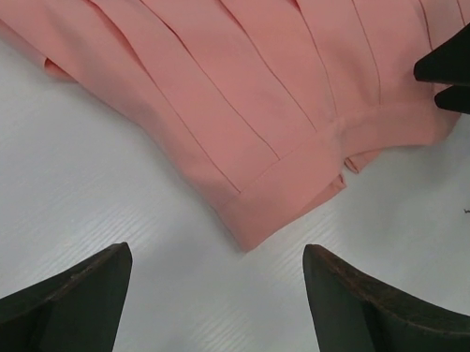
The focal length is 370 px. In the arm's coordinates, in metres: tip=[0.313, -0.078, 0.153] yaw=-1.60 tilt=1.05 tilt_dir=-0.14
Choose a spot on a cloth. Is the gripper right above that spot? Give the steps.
Cloth: pixel (268, 86)
Where the gripper would land: (189, 258)
Error right in the picture ≈ 0.059 m
Error up in the picture ≈ 0.134 m
Picture right, in the arm's axes = (cos(yaw), sin(yaw)) = (cos(-1.60), sin(-1.60)) = (-0.029, -1.000)
Picture up, in the arm's axes = (-sin(yaw), cos(yaw)) = (1.000, -0.029)
Move = error right × picture right + error up × picture up = 0.059 × (-0.029, -1.000) + 0.134 × (1.000, -0.029) = (0.132, -0.063) m
Goal = tip + move = (0.313, -0.078) + (0.132, -0.063) = (0.445, -0.141) m
Length of the move = √(0.132² + (-0.063)²) = 0.146 m
Lined up (within 0.02 m)? 0.146 ≥ 0.02, so no
